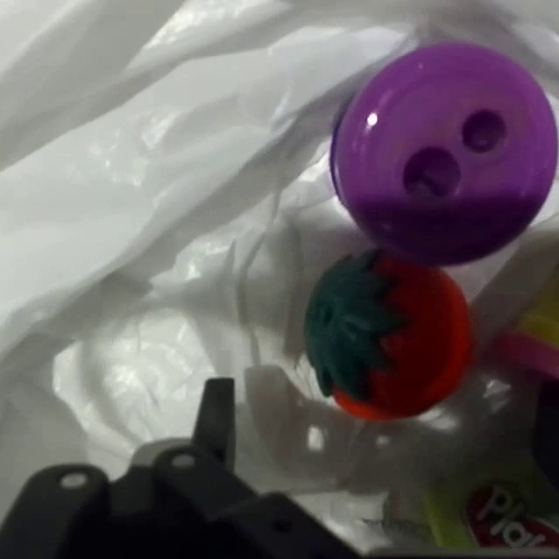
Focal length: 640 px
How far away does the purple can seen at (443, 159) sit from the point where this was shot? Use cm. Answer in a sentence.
The depth is 13.2 cm.
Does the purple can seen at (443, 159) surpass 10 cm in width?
no
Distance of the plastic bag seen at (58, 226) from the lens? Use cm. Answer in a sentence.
I'd estimate 16.0 cm.
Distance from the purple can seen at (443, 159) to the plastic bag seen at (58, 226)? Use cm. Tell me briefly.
9.3 cm
